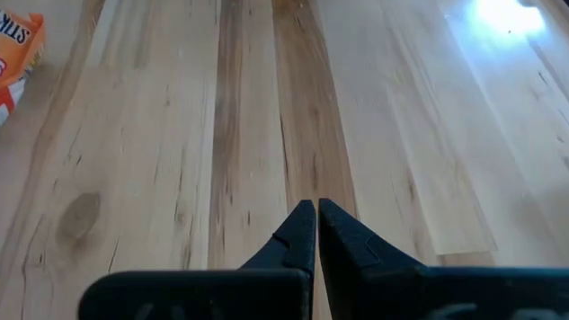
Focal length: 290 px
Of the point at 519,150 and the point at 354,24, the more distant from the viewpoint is the point at 354,24.
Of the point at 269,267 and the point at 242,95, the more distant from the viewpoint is the point at 242,95.
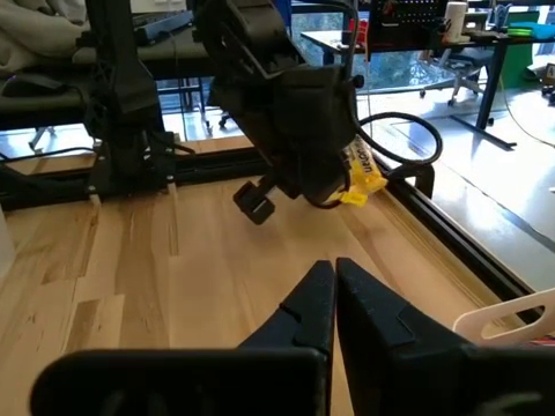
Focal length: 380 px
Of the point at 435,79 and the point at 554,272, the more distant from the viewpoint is the point at 435,79.
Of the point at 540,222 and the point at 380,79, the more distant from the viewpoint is the point at 380,79.
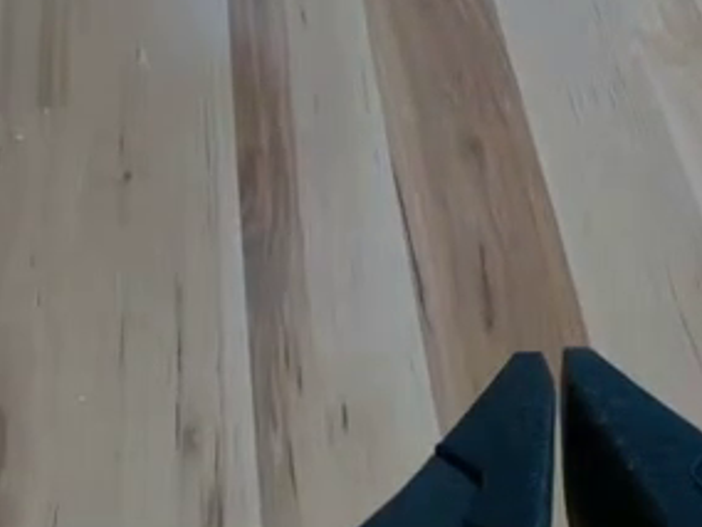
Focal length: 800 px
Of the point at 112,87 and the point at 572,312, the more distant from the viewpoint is the point at 112,87.
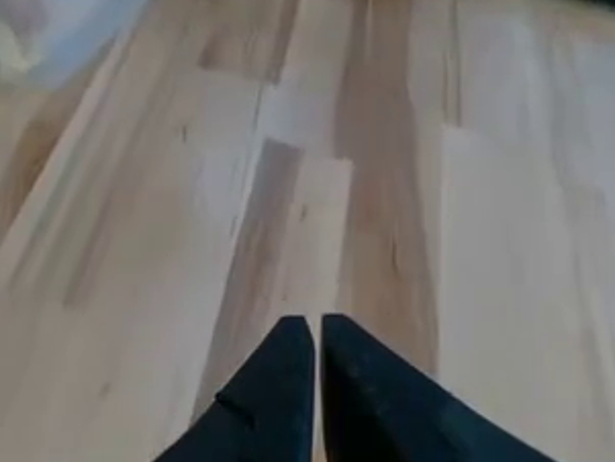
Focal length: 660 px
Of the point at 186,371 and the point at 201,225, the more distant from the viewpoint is the point at 201,225.
